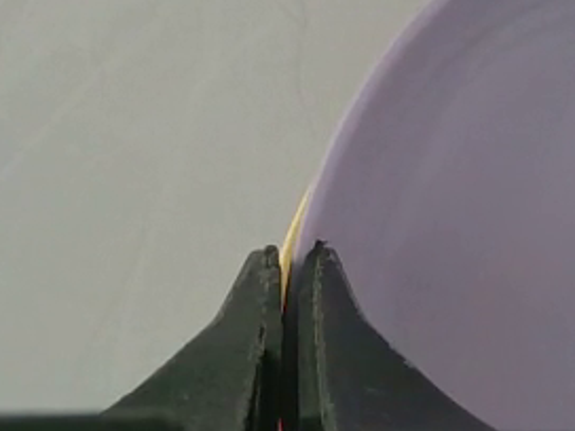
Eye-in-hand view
the point at [72, 216] depth (from camera): 44.7 centimeters
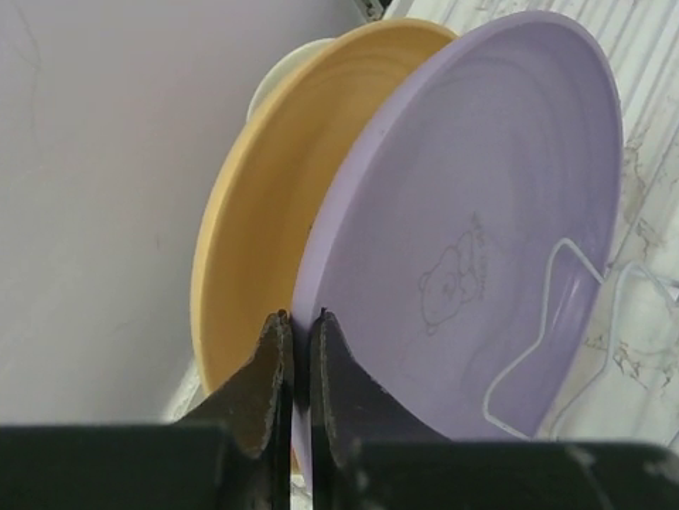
the point at [490, 12] depth (from camera): 39.9 centimeters
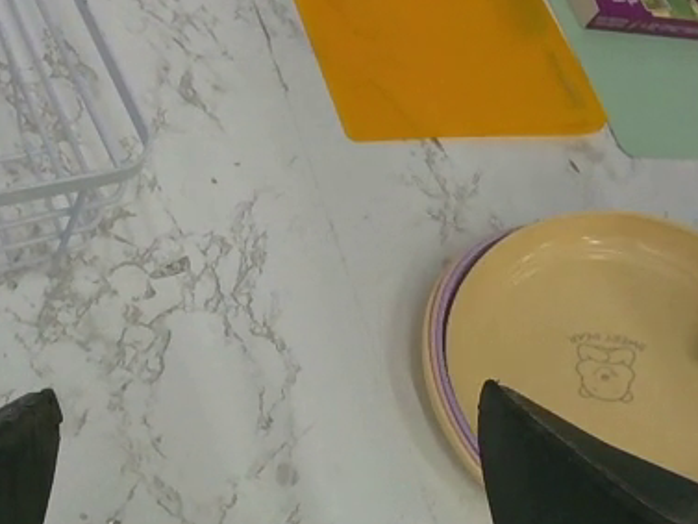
the point at [535, 106] depth (from camera): 62.3 centimeters
